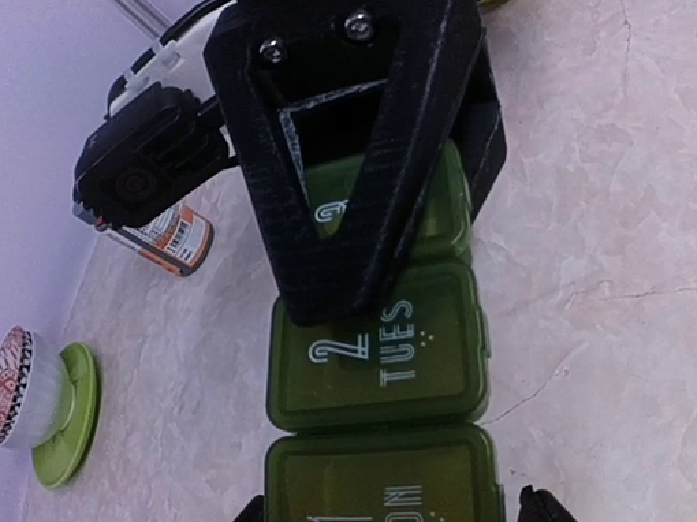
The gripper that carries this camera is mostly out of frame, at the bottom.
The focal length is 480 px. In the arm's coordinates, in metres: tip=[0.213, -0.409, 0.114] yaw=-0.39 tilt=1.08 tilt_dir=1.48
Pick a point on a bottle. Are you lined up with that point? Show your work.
Bottle: at (176, 241)
Spot straight below the gripper: (401, 515)
Offset right in the image ≈ -0.230 m
Offset up in the image ≈ 0.199 m
Image right, in the arm's axes = (cos(yaw), sin(yaw)) = (cos(-0.39), sin(-0.39)) = (0.925, -0.380)
Image up, in the arm's axes = (-sin(yaw), cos(yaw)) = (0.380, 0.925)
Move = offset right × image right + offset up × image up = -0.230 × (0.925, -0.380) + 0.199 × (0.380, 0.925) = (-0.137, 0.271) m
New position = tip + move = (0.213, -0.409) + (-0.137, 0.271) = (0.076, -0.138) m
Length of the move = √((-0.137)² + 0.271²) = 0.304 m
Lined up (within 0.02 m)? 0.304 ≥ 0.02, so no
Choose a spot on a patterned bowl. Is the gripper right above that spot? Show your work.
Patterned bowl: at (30, 398)
Spot straight below the gripper: (401, 515)
Offset right in the image ≈ -0.389 m
Offset up in the image ≈ 0.079 m
Image right, in the arm's axes = (cos(yaw), sin(yaw)) = (cos(-0.39), sin(-0.39)) = (0.925, -0.380)
Image up, in the arm's axes = (-sin(yaw), cos(yaw)) = (0.380, 0.925)
Move = offset right × image right + offset up × image up = -0.389 × (0.925, -0.380) + 0.079 × (0.380, 0.925) = (-0.330, 0.221) m
New position = tip + move = (0.213, -0.409) + (-0.330, 0.221) = (-0.117, -0.188) m
Length of the move = √((-0.330)² + 0.221²) = 0.397 m
Lined up (within 0.02 m)? 0.397 ≥ 0.02, so no
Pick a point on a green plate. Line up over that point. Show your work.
Green plate: at (58, 459)
Spot straight below the gripper: (401, 515)
Offset right in the image ≈ -0.430 m
Offset up in the image ≈ 0.037 m
Image right, in the arm's axes = (cos(yaw), sin(yaw)) = (cos(-0.39), sin(-0.39)) = (0.925, -0.380)
Image up, in the arm's axes = (-sin(yaw), cos(yaw)) = (0.380, 0.925)
Move = offset right × image right + offset up × image up = -0.430 × (0.925, -0.380) + 0.037 × (0.380, 0.925) = (-0.384, 0.198) m
New position = tip + move = (0.213, -0.409) + (-0.384, 0.198) = (-0.171, -0.211) m
Length of the move = √((-0.384)² + 0.198²) = 0.432 m
Lined up to begin with (within 0.02 m)? 0.432 ≥ 0.02, so no
